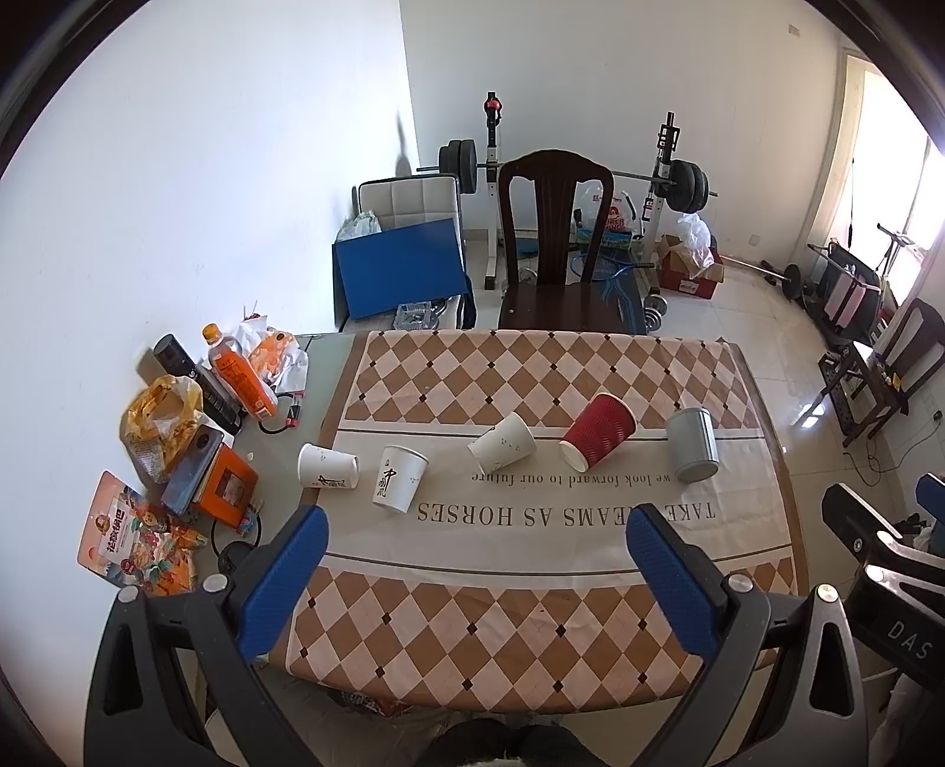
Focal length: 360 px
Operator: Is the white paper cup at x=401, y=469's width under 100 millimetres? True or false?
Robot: True.
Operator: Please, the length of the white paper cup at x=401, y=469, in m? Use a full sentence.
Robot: Measured end to end, the white paper cup at x=401, y=469 is approximately 0.094 metres.
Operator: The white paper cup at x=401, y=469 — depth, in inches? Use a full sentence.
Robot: The estimated depth of the white paper cup at x=401, y=469 from the camera is 20.8 inches.
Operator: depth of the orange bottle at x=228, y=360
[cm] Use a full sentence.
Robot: In this image, the depth of the orange bottle at x=228, y=360 is roughly 53.4 centimetres.
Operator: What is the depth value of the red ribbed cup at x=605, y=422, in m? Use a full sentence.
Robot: Measured from the camera, the red ribbed cup at x=605, y=422 is 0.543 metres away.
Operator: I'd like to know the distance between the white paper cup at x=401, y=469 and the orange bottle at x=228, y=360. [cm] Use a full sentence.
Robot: distance from the white paper cup at x=401, y=469 to the orange bottle at x=228, y=360 is roughly 37.1 centimetres
